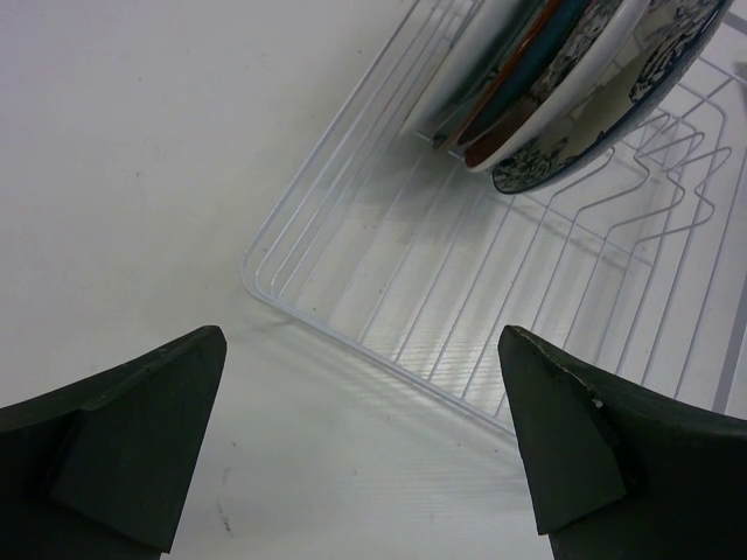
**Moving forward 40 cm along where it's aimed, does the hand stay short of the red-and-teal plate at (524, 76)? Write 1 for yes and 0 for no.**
0

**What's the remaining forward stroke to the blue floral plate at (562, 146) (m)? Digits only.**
0.188

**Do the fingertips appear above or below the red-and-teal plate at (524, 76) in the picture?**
below

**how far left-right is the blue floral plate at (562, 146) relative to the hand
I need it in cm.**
13.2 to the right

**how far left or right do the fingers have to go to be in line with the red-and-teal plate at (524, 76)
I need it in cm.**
9.6 to the right

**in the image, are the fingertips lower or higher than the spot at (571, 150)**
lower

